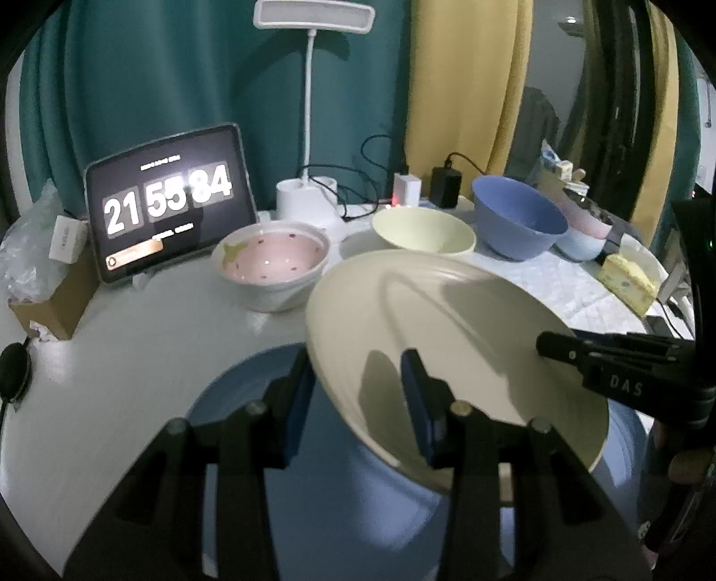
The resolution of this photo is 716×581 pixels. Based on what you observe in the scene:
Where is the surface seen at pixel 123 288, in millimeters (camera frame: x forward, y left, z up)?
(273, 313, 1)

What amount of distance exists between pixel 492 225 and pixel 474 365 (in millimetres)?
244

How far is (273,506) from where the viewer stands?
12.7 centimetres

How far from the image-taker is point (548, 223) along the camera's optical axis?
35.7 centimetres

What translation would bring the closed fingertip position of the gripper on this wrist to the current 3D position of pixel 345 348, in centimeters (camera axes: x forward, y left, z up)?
(0.0, 0.5, 0.6)

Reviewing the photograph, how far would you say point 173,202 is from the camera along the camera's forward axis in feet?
0.969

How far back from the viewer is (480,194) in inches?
14.86

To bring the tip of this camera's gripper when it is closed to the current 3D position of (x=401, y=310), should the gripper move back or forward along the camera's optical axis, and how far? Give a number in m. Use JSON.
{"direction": "forward", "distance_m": 0.051}

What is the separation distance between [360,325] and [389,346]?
20 mm

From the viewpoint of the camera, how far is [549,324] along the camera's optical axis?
17.6cm

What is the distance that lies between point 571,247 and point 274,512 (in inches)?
20.44

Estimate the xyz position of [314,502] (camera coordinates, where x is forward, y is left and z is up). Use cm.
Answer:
(13.4, 2.6, -13.5)

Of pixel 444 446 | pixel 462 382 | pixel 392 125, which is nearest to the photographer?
pixel 444 446

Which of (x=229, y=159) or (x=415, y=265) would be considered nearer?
(x=415, y=265)

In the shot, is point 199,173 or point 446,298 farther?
point 199,173

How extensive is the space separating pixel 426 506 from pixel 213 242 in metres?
0.374

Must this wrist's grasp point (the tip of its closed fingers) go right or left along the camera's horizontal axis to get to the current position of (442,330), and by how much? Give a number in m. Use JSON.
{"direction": "right", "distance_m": 0.060}

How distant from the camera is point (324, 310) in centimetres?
13.6

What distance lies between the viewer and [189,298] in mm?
273

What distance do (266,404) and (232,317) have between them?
0.205 metres

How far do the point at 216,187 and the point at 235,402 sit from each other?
11.37 inches

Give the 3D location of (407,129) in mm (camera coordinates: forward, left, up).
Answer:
(400, -85, 267)

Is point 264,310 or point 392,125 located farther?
point 392,125

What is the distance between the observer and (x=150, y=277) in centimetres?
29.1

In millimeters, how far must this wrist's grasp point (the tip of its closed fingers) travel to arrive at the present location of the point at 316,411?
85

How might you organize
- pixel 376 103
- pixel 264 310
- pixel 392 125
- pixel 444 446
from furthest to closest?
pixel 392 125 → pixel 376 103 → pixel 264 310 → pixel 444 446

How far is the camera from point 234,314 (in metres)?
0.261
